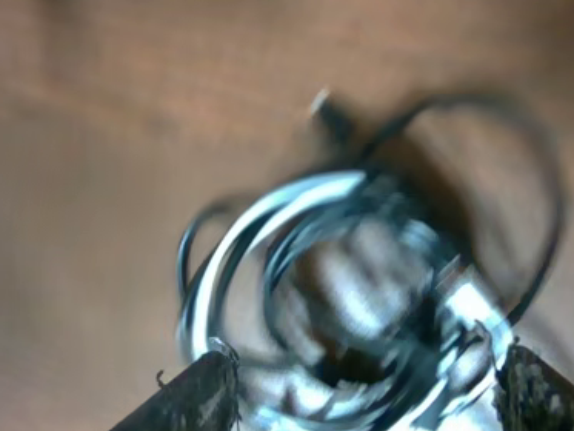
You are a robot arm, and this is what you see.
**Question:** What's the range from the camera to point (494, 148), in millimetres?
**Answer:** 197 mm

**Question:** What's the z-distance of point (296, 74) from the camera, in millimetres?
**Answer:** 234 mm

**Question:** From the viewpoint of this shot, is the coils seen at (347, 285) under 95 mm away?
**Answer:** no

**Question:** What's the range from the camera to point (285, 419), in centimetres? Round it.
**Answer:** 24 cm

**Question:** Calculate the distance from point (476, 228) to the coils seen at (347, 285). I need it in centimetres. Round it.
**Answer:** 6 cm

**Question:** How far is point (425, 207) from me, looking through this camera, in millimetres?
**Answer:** 211 mm

